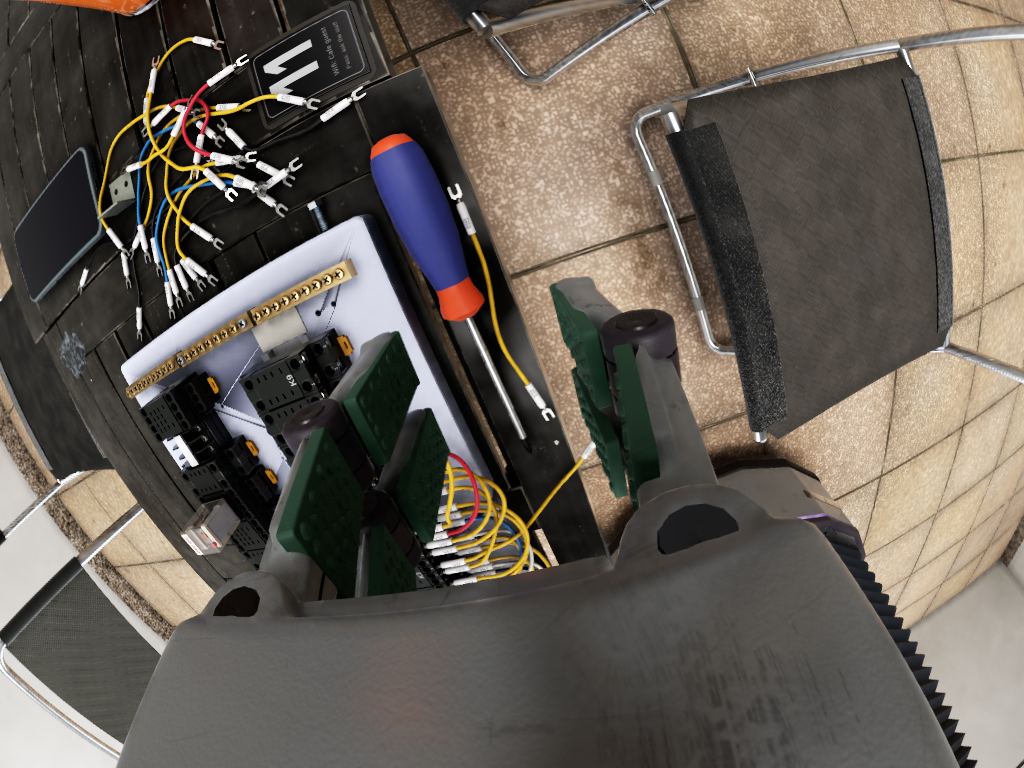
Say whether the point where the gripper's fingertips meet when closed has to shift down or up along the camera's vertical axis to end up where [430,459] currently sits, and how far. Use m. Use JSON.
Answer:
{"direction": "down", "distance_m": 0.020}

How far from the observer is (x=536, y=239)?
0.638 m

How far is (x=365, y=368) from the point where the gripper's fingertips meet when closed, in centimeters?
4.0

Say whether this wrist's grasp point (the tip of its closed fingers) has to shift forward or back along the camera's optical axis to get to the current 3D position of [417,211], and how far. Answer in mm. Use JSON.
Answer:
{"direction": "forward", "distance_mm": 51}

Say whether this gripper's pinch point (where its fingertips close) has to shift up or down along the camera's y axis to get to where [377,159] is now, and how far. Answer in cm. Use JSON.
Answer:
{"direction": "up", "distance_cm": 10.7}

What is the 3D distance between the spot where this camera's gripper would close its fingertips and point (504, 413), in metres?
0.129

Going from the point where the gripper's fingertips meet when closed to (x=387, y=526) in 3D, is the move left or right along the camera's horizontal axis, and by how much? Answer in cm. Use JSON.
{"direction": "left", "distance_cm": 2.7}

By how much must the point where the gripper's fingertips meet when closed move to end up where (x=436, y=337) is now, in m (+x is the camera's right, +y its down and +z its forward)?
(-0.037, -0.031, 0.107)

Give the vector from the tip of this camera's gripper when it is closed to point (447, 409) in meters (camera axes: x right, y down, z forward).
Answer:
(-0.031, 0.010, 0.107)

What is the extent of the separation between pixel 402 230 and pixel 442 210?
21mm

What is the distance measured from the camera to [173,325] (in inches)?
8.46

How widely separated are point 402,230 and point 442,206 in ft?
0.071

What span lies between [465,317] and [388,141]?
0.094 metres

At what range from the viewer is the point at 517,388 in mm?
250

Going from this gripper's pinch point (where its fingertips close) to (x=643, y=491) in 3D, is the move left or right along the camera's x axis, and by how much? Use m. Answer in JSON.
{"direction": "right", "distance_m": 0.022}

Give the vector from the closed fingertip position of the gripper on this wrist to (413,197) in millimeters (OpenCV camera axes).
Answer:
(-39, -89, 48)

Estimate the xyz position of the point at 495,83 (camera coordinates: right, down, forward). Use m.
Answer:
(-0.025, -0.447, 0.530)

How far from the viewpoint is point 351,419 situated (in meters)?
0.104

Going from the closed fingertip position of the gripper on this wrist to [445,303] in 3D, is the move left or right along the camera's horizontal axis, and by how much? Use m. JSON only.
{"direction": "left", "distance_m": 0.028}

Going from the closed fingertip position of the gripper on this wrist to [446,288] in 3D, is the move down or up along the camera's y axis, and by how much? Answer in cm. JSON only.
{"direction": "up", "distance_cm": 5.1}
